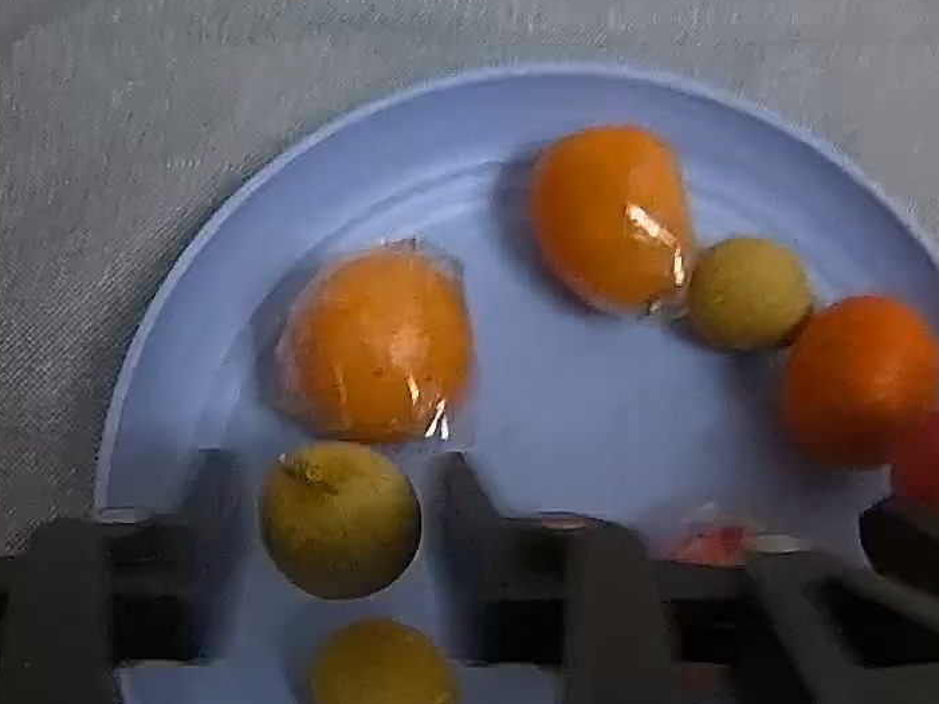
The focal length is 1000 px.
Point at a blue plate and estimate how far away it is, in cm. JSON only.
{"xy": [612, 417], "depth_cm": 20.8}
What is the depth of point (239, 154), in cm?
23.5
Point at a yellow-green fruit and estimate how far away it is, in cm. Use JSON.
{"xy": [337, 508], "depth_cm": 12.8}
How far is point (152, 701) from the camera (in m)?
0.17
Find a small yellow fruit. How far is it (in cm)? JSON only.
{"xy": [746, 284], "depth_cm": 20.4}
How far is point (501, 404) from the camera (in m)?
0.21
